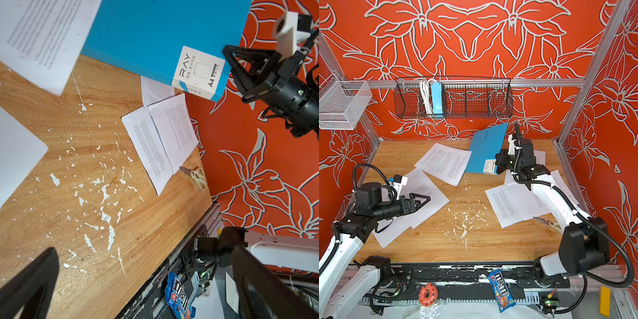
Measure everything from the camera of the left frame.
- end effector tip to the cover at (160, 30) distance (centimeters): 35.8
